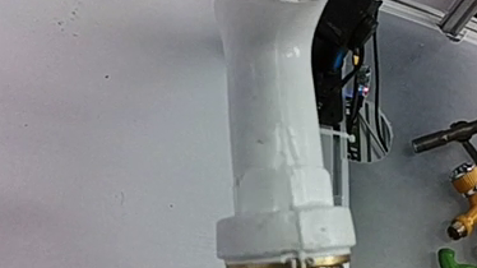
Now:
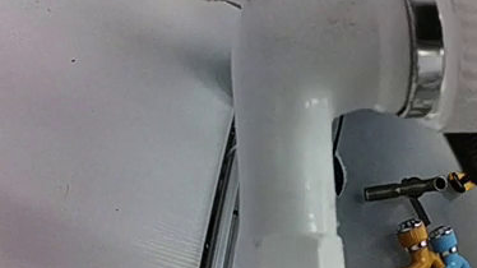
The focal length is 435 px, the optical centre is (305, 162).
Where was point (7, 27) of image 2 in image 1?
[39, 61]
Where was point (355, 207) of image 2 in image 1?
[405, 161]
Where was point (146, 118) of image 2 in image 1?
[185, 114]
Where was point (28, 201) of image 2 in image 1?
[88, 214]
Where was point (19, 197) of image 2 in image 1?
[79, 212]
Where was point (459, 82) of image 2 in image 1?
moved
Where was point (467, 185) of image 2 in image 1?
out of view
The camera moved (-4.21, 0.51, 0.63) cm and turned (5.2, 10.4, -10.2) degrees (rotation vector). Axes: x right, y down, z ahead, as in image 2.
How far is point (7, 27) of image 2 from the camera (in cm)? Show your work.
In image 1: (39, 61)
Lens distortion: too large to triangulate
Depth ≈ 40.1 cm
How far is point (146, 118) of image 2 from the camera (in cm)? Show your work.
In image 1: (185, 114)
Lens distortion: too large to triangulate
Depth ≈ 45.8 cm
